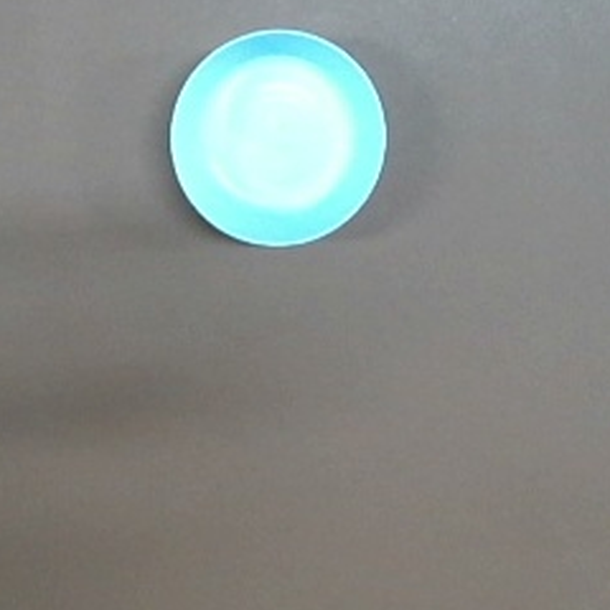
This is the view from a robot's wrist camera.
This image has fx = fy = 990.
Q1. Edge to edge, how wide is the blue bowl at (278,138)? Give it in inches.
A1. 4.9 in or so.

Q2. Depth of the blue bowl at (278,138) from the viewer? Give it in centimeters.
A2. Maybe 59.0 cm.

